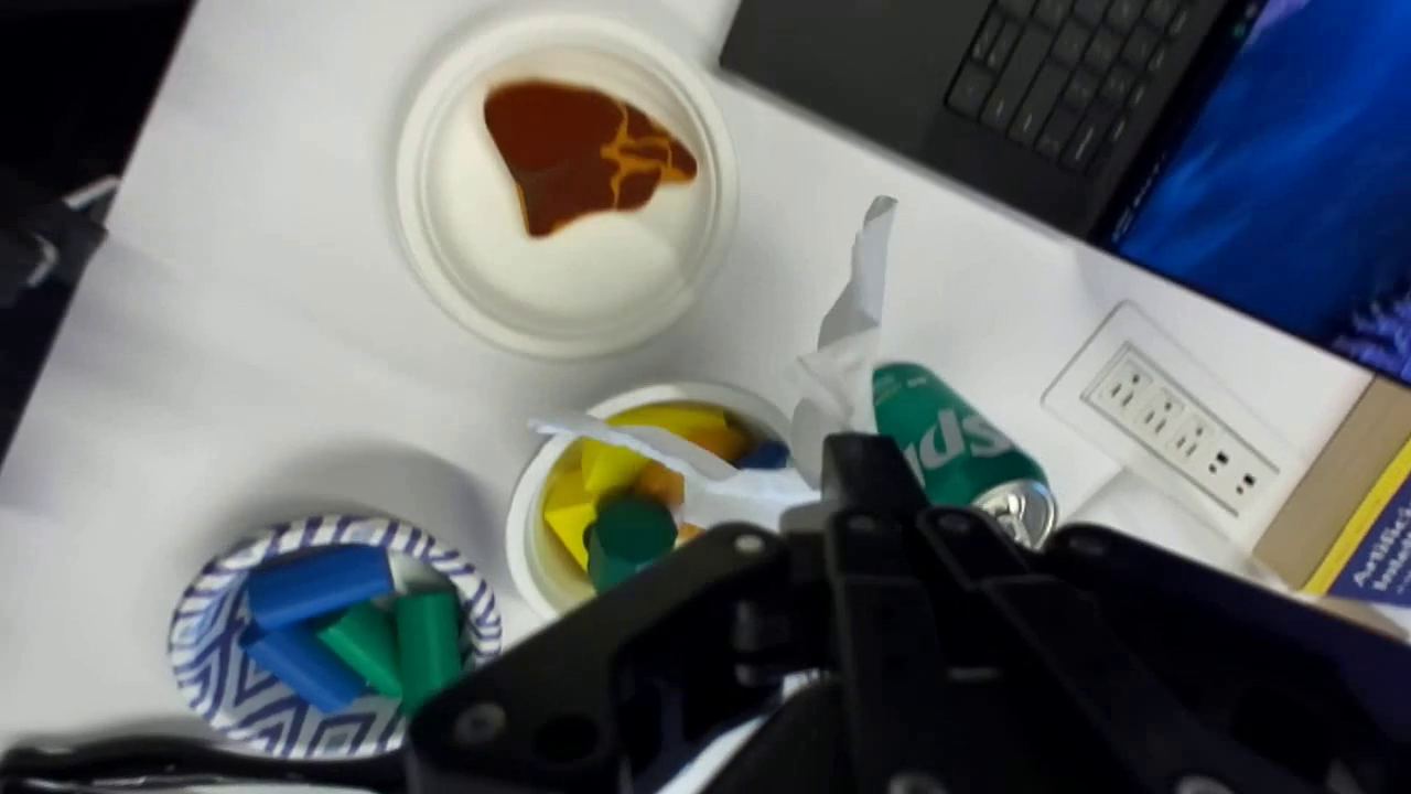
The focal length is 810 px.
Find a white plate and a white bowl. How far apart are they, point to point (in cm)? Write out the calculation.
White plate: at (570, 293), depth ~ 39.9 cm
White bowl: at (551, 580), depth ~ 38.8 cm
Difference across the image ~ 13.9 cm
Depth difference = 39.9 - 38.8 = 1.1 cm
Straight-line distance = sqrt(difference across the image**2 + depth difference**2) = sqrt(13.9**2 + 1.1**2) = 13.9 cm
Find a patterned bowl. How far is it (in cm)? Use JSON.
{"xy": [243, 701], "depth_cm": 39.8}
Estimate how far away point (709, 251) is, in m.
0.405
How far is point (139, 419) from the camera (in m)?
0.370
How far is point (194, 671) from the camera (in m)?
0.380
